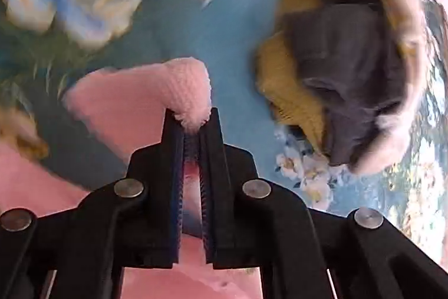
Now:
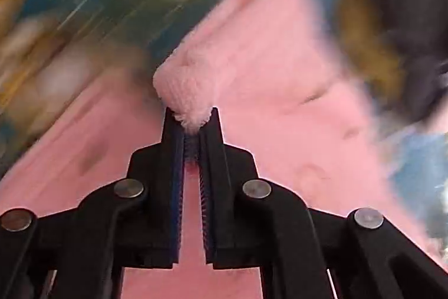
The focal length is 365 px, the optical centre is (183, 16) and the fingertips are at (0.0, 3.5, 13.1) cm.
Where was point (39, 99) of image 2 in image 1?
out of view
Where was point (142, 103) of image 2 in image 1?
[41, 161]
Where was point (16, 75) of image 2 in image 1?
out of view
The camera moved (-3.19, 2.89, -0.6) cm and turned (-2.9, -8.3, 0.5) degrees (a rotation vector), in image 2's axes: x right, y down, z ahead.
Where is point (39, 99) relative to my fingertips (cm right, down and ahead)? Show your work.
In image 1: out of view, so can't triangulate
Depth by eye ≈ 26.0 cm
Right of the camera ≈ -11.0 cm
Down from the camera ≈ 6.4 cm
From the fingertips = (right, down, depth) - fingertips = (-11.0, 6.4, 26.0) - (0.0, 3.5, 13.1) = (-11.0, 2.9, 12.9) cm
Between the fingers? no
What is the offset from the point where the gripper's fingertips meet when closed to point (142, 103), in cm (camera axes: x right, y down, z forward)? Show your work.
In image 1: (41, 161)
Lens distortion: too large to triangulate
Depth by eye ≈ 30.1 cm
Right of the camera ≈ -3.5 cm
Down from the camera ≈ 7.4 cm
From the fingertips = (right, down, depth) - fingertips = (-3.5, 7.4, 30.1) - (0.0, 3.5, 13.1) = (-3.5, 3.9, 17.0) cm
Between the fingers? no
